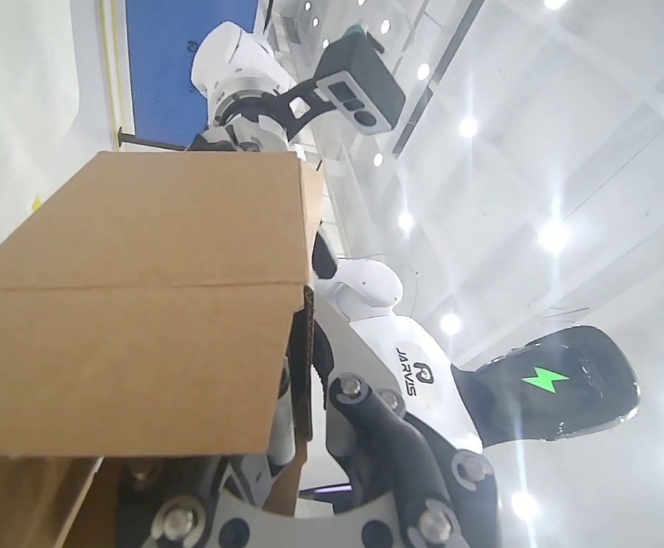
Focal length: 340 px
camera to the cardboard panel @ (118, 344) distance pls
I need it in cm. About 5.7 cm.
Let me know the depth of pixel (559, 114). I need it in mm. About 4241 mm.
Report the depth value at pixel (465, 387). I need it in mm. About 551 mm.
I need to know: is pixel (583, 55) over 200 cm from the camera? Yes.
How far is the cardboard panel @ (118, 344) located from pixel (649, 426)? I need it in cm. About 448.8 cm.
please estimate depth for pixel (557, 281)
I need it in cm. About 433.6 cm.
